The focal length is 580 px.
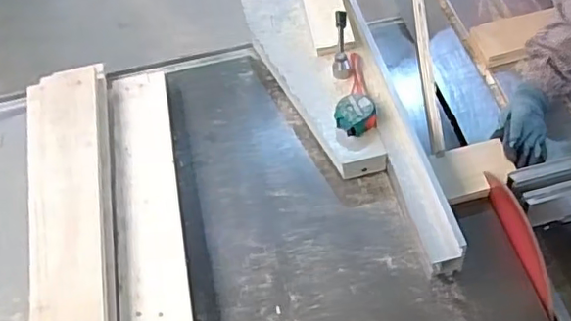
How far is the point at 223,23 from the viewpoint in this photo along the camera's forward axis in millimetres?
2469

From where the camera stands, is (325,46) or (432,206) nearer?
(432,206)

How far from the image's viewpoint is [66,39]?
231.2 centimetres

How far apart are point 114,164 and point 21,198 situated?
0.149 m

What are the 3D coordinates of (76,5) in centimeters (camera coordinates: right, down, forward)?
(-76.1, -58.0, 237.5)

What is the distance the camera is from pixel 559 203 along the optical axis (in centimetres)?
95.9

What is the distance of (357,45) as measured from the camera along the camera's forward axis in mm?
1042

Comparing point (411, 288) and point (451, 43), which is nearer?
point (411, 288)

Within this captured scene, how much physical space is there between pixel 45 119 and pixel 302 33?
0.443 meters

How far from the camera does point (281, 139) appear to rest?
998 millimetres

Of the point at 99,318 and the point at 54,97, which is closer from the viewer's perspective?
the point at 99,318

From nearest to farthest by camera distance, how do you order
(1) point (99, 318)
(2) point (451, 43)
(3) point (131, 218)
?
(1) point (99, 318)
(3) point (131, 218)
(2) point (451, 43)

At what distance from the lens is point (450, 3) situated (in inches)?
46.17

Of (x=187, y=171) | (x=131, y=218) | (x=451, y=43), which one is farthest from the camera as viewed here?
(x=451, y=43)

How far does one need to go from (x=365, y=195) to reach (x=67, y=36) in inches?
68.95

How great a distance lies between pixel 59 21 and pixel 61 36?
67 mm

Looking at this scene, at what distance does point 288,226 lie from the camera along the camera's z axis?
0.884 metres

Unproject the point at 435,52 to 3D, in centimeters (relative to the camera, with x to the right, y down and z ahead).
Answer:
(29.2, -20.9, 109.8)

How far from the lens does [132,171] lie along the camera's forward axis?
93.7 centimetres

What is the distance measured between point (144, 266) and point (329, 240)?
258mm

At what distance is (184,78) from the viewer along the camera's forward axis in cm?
110.1

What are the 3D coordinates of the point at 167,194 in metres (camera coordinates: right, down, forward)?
(-0.170, 0.052, 0.913)

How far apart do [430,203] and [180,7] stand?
6.249ft
